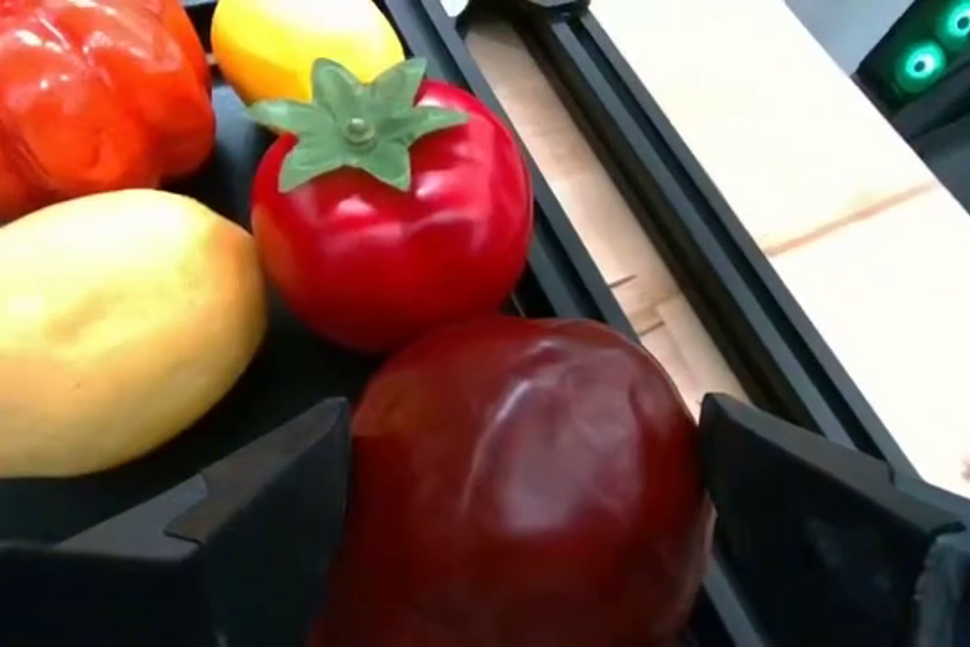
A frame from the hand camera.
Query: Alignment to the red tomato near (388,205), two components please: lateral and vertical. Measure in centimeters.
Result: Left by 3.0 centimetres; up by 3.6 centimetres.
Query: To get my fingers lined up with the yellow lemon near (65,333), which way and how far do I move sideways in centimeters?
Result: Left by 9.5 centimetres.
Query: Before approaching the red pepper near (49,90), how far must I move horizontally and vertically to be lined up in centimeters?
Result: Left by 11.4 centimetres; up by 6.0 centimetres.
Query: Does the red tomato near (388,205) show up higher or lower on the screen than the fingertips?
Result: Higher.
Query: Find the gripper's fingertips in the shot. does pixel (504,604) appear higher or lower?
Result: Lower.
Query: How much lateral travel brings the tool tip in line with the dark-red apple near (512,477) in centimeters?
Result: Left by 0.5 centimetres.
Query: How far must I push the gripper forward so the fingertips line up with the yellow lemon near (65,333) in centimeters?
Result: About 1.4 centimetres.
